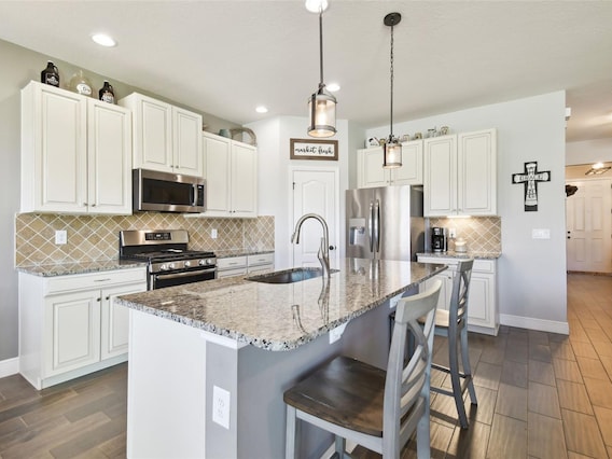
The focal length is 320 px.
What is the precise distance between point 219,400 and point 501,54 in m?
3.39

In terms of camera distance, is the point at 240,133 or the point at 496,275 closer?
the point at 496,275

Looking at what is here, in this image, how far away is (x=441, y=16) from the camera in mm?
2287

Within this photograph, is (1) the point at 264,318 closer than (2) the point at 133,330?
Yes

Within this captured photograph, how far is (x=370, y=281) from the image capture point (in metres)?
1.74

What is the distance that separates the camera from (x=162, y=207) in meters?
3.28

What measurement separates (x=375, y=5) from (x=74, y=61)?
106 inches

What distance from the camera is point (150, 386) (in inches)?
55.1

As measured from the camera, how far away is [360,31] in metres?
2.45

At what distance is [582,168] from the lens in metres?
7.48

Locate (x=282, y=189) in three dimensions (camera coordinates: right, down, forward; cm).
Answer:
(-32, -55, 439)

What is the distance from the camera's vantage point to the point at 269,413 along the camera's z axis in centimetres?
122

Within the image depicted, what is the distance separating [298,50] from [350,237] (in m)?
2.39

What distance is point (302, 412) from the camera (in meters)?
1.15

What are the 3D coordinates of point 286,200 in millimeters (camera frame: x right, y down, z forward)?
(-270, -390, 4367)

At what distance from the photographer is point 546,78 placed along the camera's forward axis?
324 centimetres

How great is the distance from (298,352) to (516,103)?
13.5 ft

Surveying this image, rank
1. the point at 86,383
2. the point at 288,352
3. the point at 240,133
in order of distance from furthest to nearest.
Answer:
1. the point at 240,133
2. the point at 86,383
3. the point at 288,352

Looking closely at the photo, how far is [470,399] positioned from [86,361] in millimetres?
2914

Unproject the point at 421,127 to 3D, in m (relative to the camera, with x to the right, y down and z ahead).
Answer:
(1.64, -1.44, 4.49)

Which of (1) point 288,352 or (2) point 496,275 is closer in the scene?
(1) point 288,352

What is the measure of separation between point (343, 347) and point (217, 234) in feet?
10.1

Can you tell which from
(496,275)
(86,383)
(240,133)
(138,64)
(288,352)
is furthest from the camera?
(240,133)
